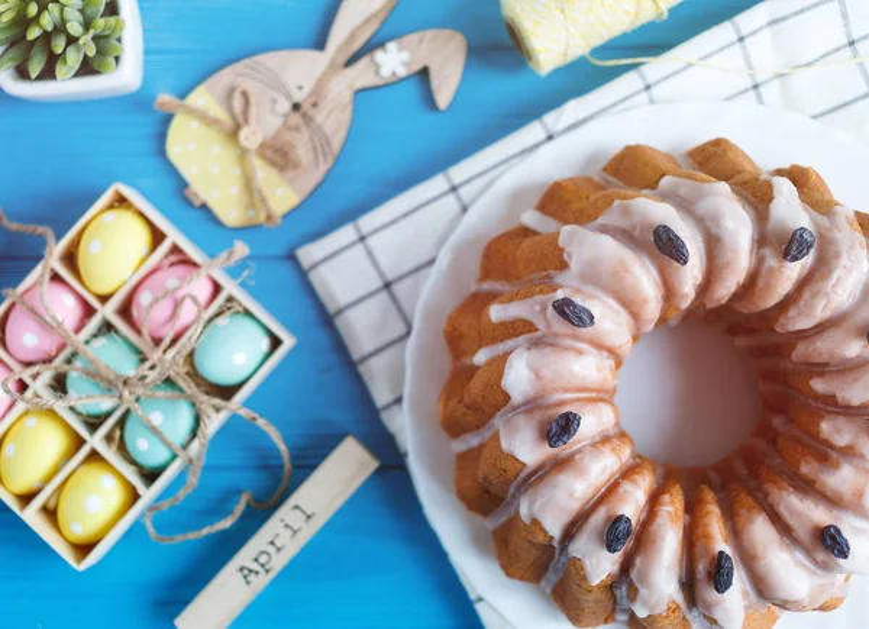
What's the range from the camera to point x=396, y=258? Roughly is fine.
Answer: 60 cm
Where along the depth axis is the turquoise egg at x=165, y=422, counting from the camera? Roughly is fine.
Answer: 56 cm
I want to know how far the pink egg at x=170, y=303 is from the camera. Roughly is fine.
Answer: 56 cm
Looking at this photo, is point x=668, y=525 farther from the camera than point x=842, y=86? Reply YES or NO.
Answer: NO
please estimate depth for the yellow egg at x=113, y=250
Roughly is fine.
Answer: 56 cm
